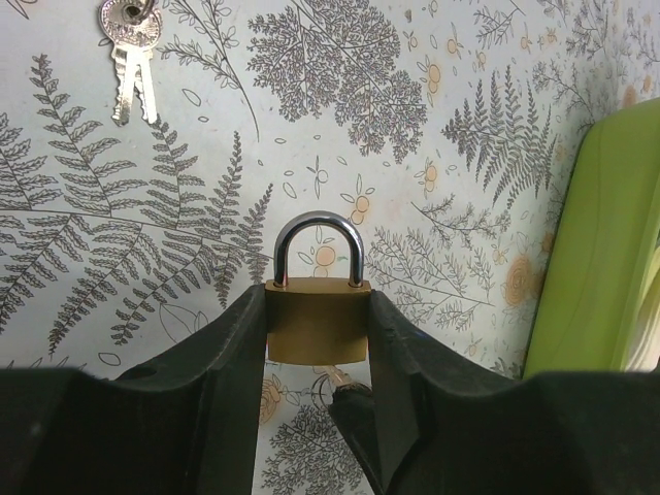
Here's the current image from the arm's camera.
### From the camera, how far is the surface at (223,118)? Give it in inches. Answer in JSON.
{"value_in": 7}

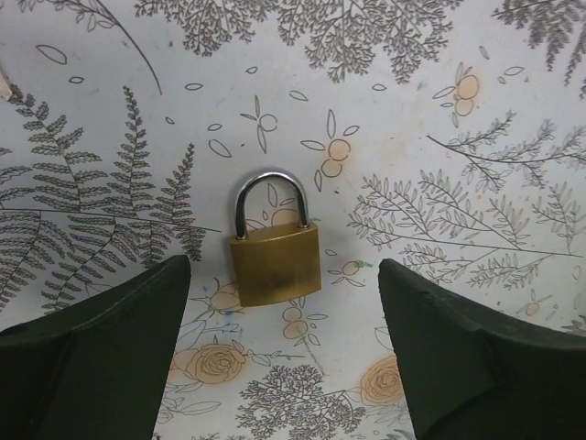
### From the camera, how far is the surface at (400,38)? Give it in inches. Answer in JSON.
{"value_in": 5}

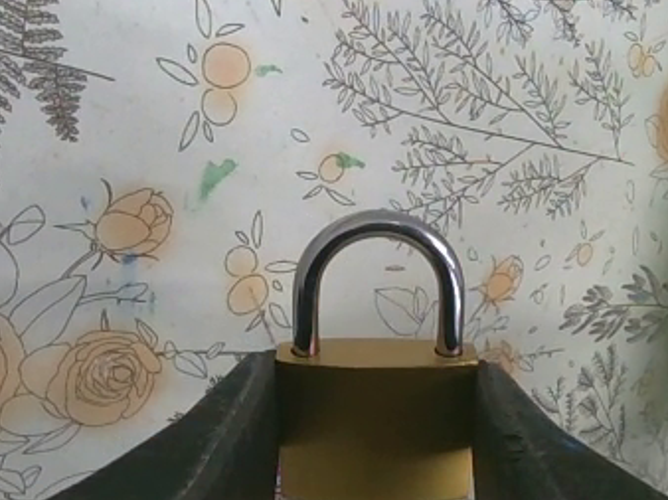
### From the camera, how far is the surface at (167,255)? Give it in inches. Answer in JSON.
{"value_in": 8}

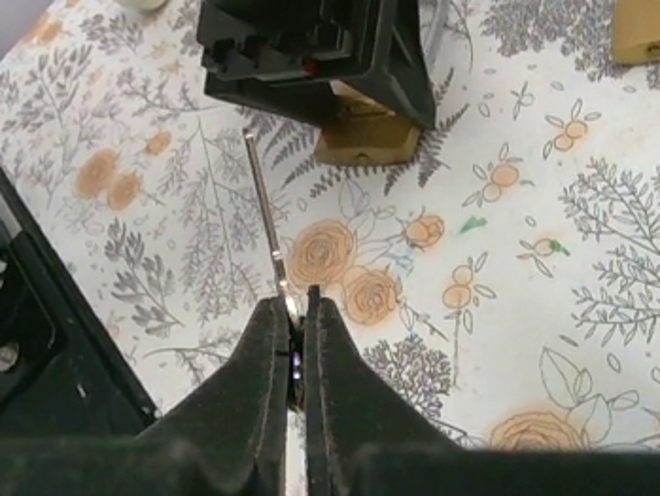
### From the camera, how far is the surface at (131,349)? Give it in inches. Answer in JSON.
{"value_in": 16}

